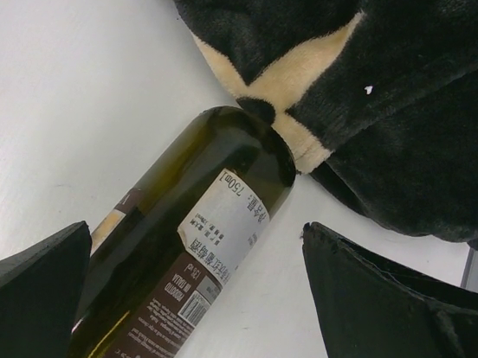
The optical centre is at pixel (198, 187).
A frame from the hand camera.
Question: What is the vector from the point where the gripper's fingertips close together to the wine bottle? Camera axes: x right, y down, z forward. Unit: mm.
Answer: [-9, 6, 29]

Question: in camera coordinates (x right, y down, z forward), what is the position of the barcode? use mm.
Answer: [-1, 58, 182]

